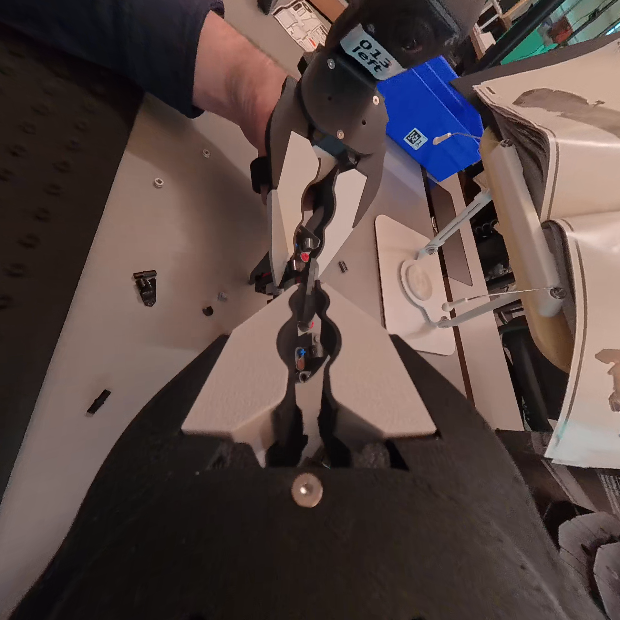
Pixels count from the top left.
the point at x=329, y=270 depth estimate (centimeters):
34.0
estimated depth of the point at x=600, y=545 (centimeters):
28.4
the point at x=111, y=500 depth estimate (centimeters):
5.1
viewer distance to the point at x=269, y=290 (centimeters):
20.8
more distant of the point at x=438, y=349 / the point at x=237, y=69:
point at x=438, y=349
